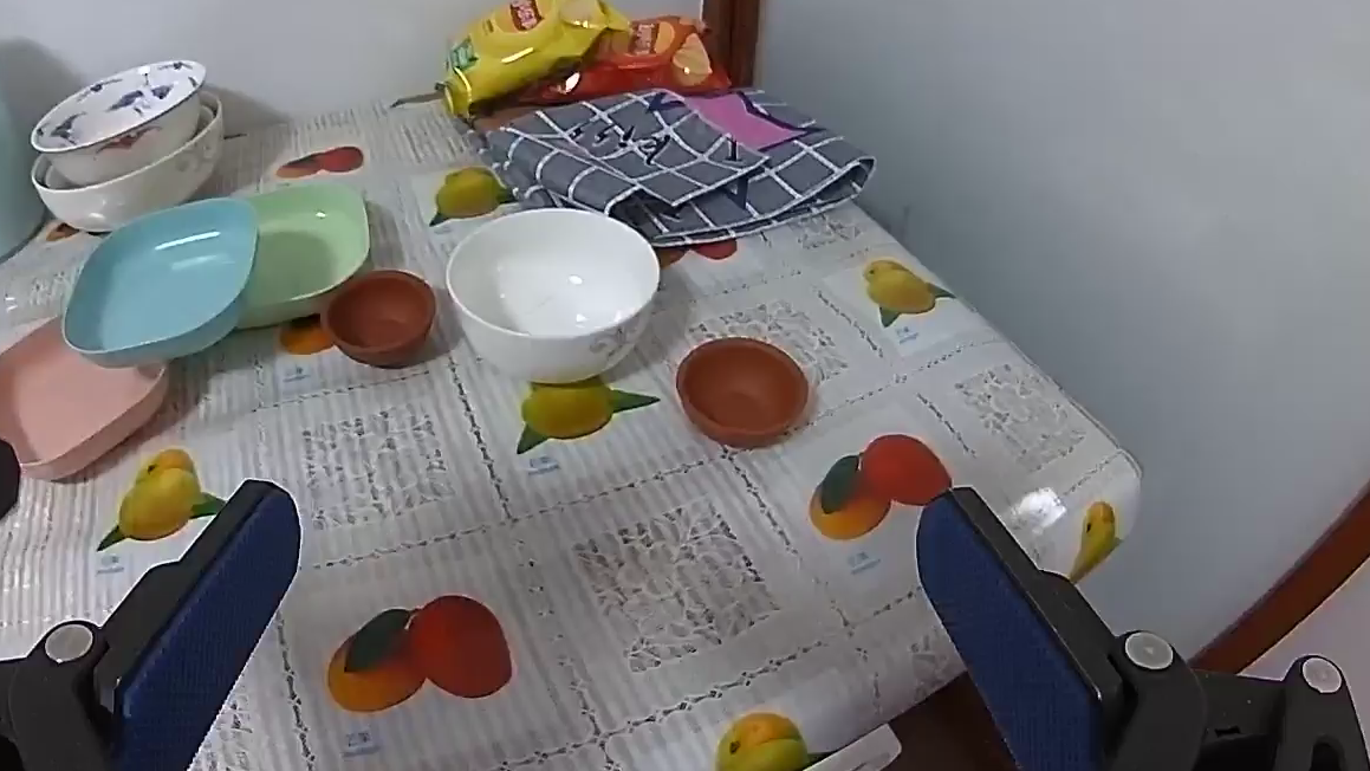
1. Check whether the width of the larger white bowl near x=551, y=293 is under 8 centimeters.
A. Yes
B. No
B. No
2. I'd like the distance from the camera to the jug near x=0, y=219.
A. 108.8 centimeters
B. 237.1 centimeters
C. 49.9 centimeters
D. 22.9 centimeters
C. 49.9 centimeters
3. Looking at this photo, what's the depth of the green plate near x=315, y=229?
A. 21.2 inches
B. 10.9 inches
A. 21.2 inches
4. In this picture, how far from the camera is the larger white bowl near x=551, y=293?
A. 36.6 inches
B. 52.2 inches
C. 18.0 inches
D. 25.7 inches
C. 18.0 inches
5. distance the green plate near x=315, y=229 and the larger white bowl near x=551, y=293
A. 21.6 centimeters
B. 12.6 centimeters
A. 21.6 centimeters
